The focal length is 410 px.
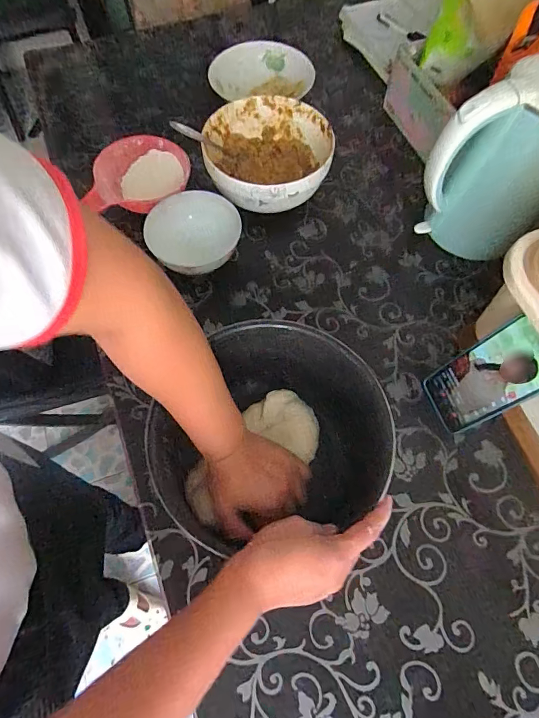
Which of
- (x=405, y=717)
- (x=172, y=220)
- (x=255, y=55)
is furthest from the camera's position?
(x=255, y=55)

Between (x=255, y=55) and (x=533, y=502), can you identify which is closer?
(x=533, y=502)

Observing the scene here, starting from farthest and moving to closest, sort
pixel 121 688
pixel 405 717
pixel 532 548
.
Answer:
pixel 532 548, pixel 405 717, pixel 121 688

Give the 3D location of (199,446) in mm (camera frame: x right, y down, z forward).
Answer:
(-70, 86, 406)

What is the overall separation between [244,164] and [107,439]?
1015mm

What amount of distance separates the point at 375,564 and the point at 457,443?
191mm

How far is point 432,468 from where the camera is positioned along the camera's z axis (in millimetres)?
539

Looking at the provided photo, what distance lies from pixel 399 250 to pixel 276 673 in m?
0.617

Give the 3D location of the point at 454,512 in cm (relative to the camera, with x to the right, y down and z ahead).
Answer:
(22.7, 19.0, 51.8)

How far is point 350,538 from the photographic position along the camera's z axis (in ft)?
1.131

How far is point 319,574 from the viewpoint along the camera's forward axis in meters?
0.329

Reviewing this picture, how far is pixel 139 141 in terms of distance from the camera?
2.331 ft

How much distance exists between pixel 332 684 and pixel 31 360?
78.2 cm

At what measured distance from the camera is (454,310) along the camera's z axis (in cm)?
64.9

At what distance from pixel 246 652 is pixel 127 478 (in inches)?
37.76

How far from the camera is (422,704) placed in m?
0.442

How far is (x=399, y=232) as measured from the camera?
2.333ft

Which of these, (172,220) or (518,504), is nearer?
(518,504)

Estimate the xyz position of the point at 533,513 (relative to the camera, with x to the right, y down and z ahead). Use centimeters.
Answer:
(32.8, 19.3, 52.4)

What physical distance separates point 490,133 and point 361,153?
0.302 meters

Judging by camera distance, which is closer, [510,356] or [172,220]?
[510,356]

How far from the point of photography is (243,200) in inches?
25.05

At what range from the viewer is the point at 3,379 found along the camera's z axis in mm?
847
